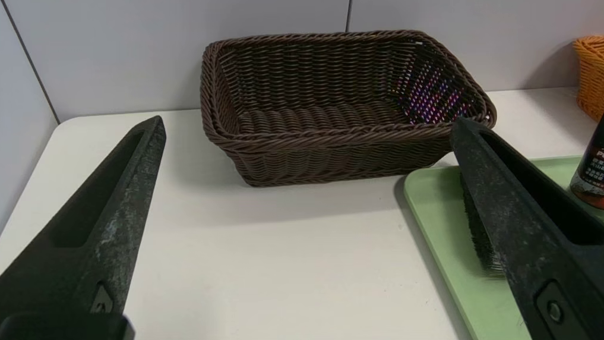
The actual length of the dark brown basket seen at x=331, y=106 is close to 29.5 centimeters.
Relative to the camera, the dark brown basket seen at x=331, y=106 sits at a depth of 53.8 centimeters.
